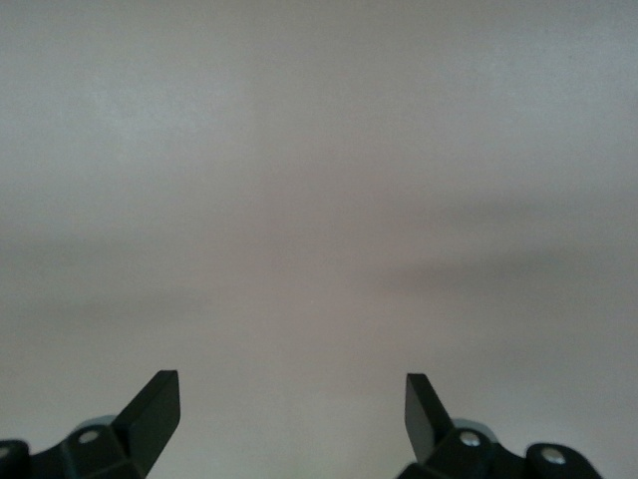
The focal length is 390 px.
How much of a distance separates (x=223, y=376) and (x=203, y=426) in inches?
3.78

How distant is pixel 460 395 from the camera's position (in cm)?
57.2

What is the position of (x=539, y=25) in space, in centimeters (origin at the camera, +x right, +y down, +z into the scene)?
(25.7, -25.3, 44.9)

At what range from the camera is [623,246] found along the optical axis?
0.512m

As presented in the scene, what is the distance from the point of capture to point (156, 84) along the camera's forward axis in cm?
47.2

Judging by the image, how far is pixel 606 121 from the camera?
474 mm

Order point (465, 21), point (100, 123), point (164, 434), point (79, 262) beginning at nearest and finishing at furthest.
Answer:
point (164, 434) → point (465, 21) → point (100, 123) → point (79, 262)

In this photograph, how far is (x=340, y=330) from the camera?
549 millimetres

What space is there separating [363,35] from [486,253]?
32.0cm

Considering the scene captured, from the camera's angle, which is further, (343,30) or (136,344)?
(136,344)

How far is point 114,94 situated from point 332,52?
0.275 metres

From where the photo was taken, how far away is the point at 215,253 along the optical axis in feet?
1.719

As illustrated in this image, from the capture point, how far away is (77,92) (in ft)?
1.559

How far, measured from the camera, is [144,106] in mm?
478

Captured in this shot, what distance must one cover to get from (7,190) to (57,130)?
11.0cm

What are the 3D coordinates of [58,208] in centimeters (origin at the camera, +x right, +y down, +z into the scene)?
(-35.2, -4.4, 51.2)

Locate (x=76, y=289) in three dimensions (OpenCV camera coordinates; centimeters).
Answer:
(-34.6, 6.9, 54.0)

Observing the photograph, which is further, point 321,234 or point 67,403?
point 67,403

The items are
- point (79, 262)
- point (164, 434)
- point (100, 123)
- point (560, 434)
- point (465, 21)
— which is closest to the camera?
point (164, 434)

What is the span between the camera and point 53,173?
500mm

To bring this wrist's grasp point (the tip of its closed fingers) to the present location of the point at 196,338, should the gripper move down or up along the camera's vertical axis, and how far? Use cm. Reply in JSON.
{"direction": "down", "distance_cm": 8.1}

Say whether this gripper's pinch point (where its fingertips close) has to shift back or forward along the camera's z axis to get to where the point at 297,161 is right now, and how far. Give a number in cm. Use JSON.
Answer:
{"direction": "forward", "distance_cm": 32.8}

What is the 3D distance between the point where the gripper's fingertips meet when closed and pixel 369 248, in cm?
36.6

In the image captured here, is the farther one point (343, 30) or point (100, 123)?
point (100, 123)

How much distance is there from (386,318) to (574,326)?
268 millimetres

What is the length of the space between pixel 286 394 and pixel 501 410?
0.325 m

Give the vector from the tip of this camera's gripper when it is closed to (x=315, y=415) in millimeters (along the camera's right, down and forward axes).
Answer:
(2, 206, 421)
